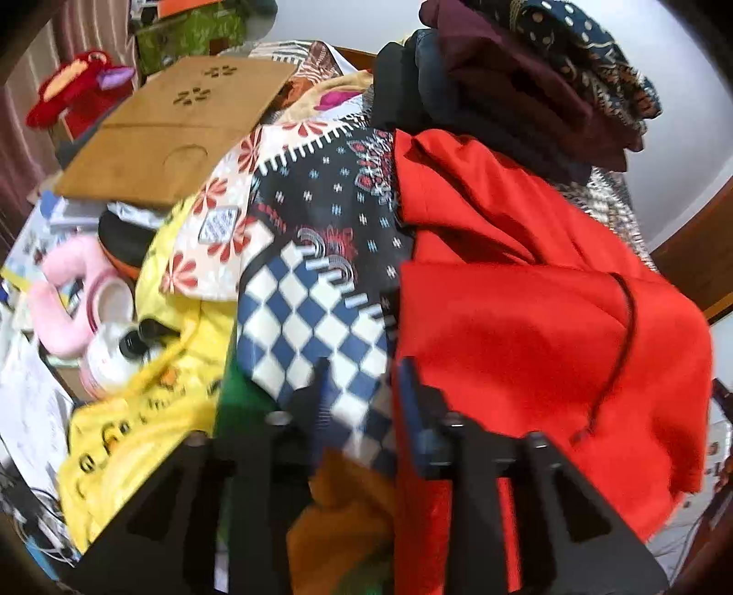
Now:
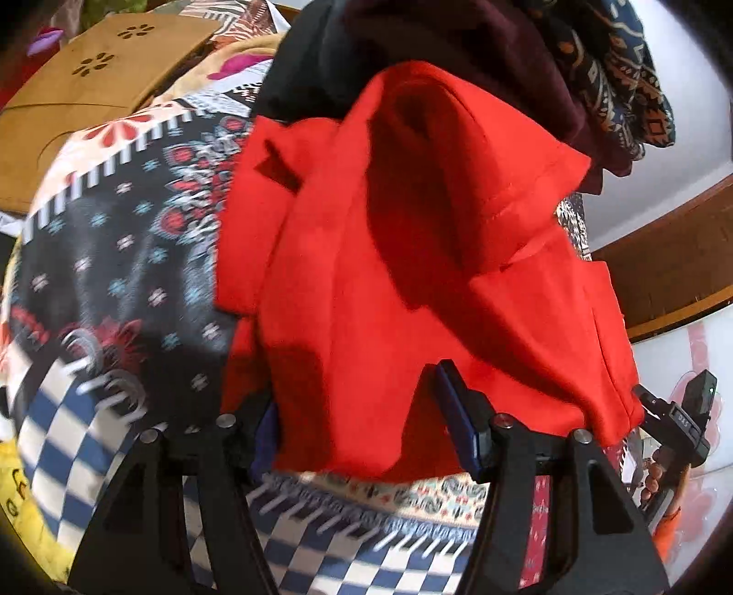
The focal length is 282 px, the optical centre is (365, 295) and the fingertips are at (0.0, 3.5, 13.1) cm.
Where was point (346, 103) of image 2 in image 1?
[448, 123]
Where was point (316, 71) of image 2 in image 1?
[421, 103]
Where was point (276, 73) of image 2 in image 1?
[382, 104]
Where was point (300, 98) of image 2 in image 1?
[414, 121]
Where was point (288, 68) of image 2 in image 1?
[394, 101]
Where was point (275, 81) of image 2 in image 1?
[385, 110]
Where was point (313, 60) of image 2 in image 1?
[415, 95]
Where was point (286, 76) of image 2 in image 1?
[395, 106]
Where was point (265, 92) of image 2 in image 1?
[376, 118]
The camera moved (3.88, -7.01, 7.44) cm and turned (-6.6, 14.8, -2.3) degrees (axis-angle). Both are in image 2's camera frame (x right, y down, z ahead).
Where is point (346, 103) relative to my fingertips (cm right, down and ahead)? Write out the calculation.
Same point in image 1: (448, 123)
Lens distortion: too large to triangulate
Estimated depth: about 15.3 cm
Right of the camera: about -1.2 cm
Down from the camera: about -12.6 cm
From the fingertips = (right, down, depth) - fingertips = (-1.2, -12.6, 15.3) - (0.0, 3.5, 13.1) = (-1.2, -16.1, 2.2) cm
Would closing now pinch that exact spot? no
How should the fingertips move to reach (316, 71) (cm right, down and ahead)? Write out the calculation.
Same point in image 1: (421, 103)
Lens distortion: too large to triangulate
Estimated depth: about 14.3 cm
Right of the camera: about -3.3 cm
Down from the camera: about -15.1 cm
From the fingertips = (right, down, depth) - fingertips = (-3.3, -15.1, 14.3) - (0.0, 3.5, 13.1) = (-3.3, -18.6, 1.2) cm
Would closing now pinch that exact spot? no
